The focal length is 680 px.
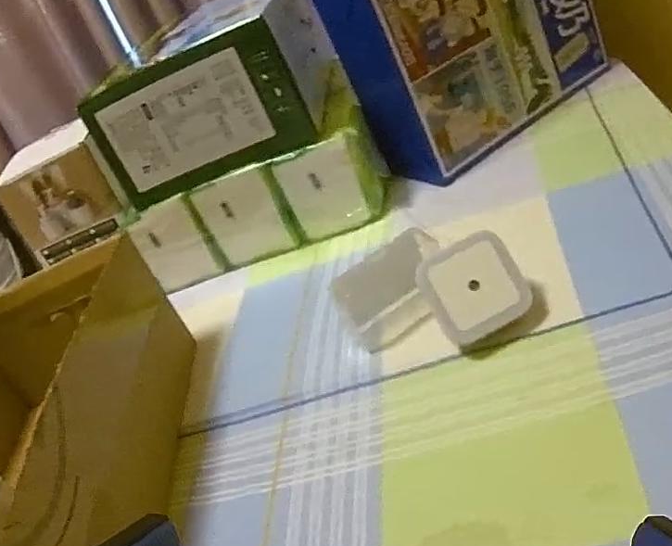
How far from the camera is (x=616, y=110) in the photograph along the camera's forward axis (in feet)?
2.171

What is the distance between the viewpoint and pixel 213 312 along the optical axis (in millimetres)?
656

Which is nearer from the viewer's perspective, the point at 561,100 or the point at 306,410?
the point at 306,410

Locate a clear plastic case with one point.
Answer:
[378, 291]

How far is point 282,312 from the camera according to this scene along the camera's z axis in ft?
1.990

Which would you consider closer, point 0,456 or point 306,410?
point 306,410

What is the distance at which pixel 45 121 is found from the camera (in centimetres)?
171.5

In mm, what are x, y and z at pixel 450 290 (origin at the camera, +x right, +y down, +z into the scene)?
(76, 11, 463)

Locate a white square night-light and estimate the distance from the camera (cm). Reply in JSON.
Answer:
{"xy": [475, 289], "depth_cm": 46.0}

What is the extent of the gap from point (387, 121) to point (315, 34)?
164mm

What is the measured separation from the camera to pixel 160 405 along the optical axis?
1.687ft

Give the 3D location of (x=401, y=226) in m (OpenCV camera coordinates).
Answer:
(0.060, -0.043, 0.644)

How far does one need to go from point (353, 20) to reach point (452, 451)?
39.8 centimetres

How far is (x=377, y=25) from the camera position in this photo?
586 millimetres

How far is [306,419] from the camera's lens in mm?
486

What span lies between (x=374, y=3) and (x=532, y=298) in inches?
11.73

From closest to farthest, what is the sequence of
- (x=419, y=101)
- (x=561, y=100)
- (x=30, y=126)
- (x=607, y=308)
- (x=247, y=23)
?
(x=607, y=308), (x=247, y=23), (x=419, y=101), (x=561, y=100), (x=30, y=126)

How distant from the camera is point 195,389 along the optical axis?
1.876 ft

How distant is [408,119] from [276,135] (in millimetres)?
123

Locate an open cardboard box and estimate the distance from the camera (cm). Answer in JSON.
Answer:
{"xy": [103, 400], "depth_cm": 43.7}
